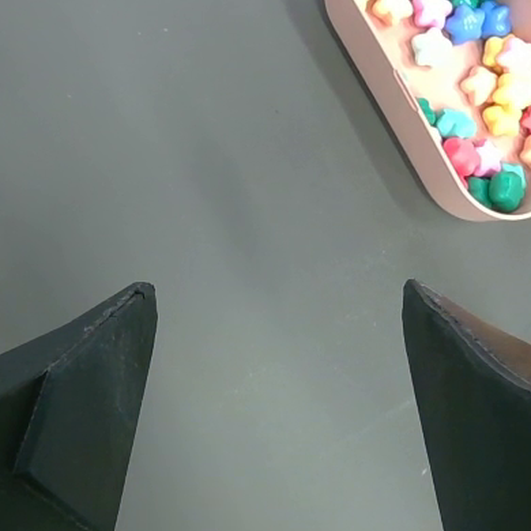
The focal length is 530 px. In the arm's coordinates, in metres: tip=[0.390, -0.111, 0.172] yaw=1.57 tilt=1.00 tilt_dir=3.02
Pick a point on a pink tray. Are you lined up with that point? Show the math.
Pink tray: at (377, 48)
Where the gripper would land if lowered vertically: (230, 292)
Offset right in the image ~ 0.073 m
Offset up in the image ~ 0.128 m
Image right, in the arm's axes = (cos(yaw), sin(yaw)) = (cos(1.57), sin(1.57)) = (0.001, 1.000)
Image up, in the arm's axes = (-sin(yaw), cos(yaw)) = (-1.000, 0.001)
Move = offset right * image right + offset up * image up = 0.073 * (0.001, 1.000) + 0.128 * (-1.000, 0.001) = (-0.128, 0.073) m
Target = tip + move = (0.390, -0.111) + (-0.128, 0.073) = (0.262, -0.038) m
Distance to move = sqrt((-0.128)**2 + 0.073**2) = 0.147 m
Lined up (within 0.02 m)? 0.147 >= 0.02, so no
